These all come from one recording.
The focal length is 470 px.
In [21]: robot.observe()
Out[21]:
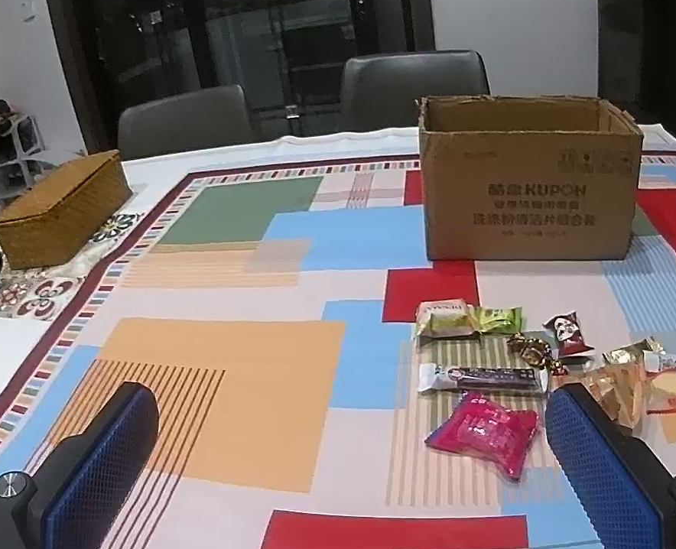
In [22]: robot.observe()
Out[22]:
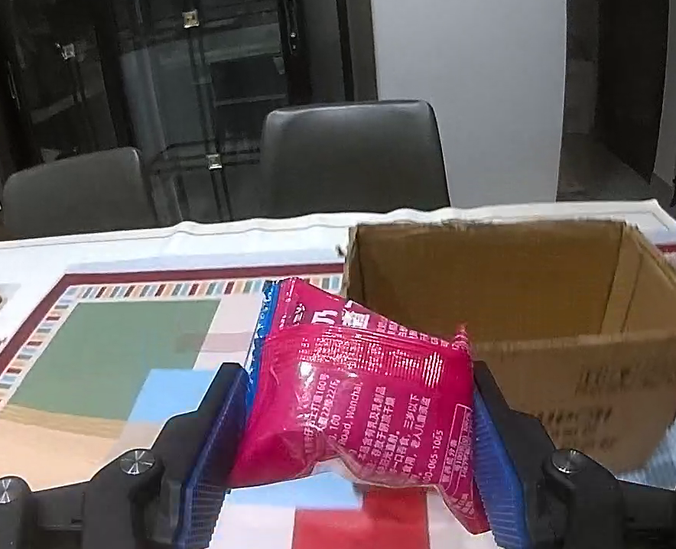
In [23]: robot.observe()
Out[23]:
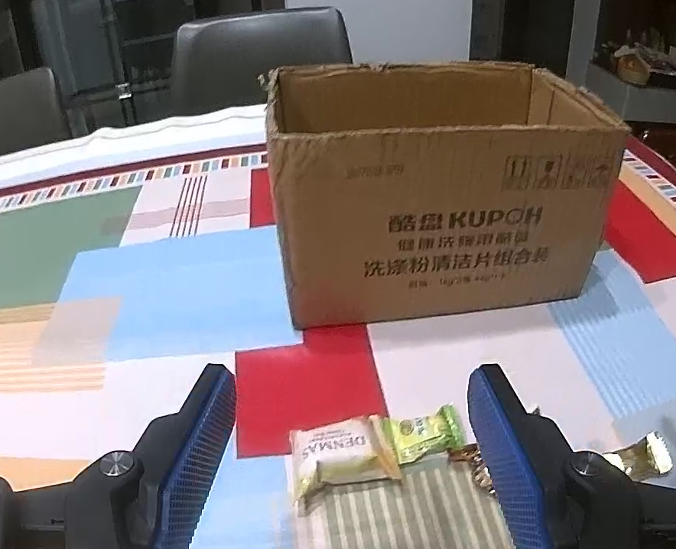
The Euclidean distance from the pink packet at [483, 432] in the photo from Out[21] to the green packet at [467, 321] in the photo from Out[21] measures 120 mm.
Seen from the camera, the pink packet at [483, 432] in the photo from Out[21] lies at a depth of 303 mm.
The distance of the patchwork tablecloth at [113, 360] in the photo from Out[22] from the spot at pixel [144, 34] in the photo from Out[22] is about 1316 mm.
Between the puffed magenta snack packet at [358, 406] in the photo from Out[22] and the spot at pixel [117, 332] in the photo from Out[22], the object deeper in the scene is the spot at pixel [117, 332] in the photo from Out[22].
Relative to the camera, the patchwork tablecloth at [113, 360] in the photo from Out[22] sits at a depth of 477 mm.
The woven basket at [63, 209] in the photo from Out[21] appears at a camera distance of 652 mm.
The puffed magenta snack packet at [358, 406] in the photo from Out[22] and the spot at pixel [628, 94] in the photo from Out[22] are 3354 mm apart.
